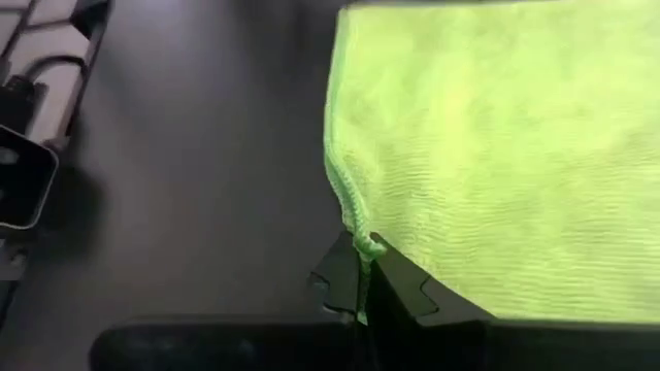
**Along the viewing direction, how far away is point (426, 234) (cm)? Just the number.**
11.6

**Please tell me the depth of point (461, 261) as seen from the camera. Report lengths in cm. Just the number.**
11.2

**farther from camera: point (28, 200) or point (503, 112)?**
point (28, 200)

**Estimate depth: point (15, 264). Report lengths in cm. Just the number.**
16.1

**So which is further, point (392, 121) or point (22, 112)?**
point (22, 112)

